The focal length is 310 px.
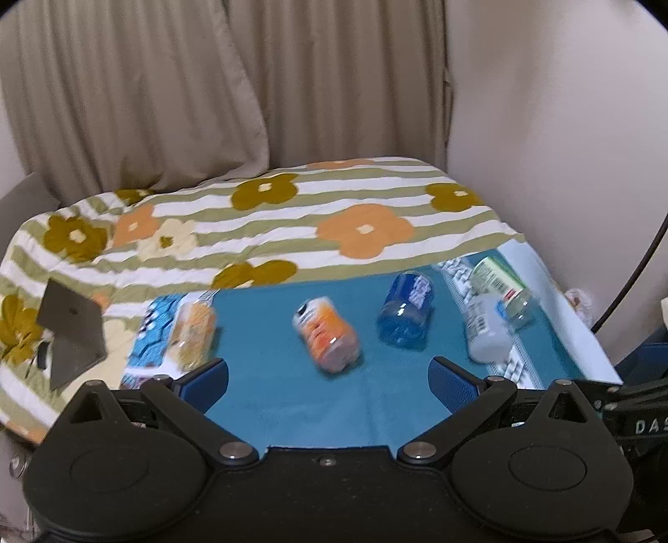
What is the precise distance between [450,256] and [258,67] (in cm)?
109.6

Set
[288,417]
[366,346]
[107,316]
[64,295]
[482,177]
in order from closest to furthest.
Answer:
1. [288,417]
2. [366,346]
3. [64,295]
4. [107,316]
5. [482,177]

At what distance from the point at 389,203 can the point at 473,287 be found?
0.65 m

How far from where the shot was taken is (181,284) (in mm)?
820

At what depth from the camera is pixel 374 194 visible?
1.07m

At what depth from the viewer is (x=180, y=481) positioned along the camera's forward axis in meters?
0.05

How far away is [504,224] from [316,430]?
0.85 metres

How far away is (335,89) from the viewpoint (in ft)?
3.93

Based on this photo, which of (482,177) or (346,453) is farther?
(482,177)

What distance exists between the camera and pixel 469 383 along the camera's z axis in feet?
0.34

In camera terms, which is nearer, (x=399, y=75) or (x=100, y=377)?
(x=100, y=377)

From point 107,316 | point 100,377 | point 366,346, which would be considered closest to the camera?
point 366,346

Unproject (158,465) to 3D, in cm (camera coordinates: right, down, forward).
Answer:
(-3.5, 3.6, 5.0)

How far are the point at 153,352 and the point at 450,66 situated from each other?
5.033 feet

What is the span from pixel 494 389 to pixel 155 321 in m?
0.51

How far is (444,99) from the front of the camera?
3.897ft

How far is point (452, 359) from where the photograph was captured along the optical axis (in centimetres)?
38.3

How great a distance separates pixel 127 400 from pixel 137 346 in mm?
428

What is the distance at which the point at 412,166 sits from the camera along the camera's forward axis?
4.206 feet

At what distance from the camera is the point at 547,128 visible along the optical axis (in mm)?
708

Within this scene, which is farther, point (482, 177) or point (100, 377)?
point (482, 177)

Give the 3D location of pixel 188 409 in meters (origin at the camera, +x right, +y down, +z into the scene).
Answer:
(-0.039, 0.033, 0.075)

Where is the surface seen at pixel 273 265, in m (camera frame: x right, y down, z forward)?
(-0.153, -0.067, 0.851)
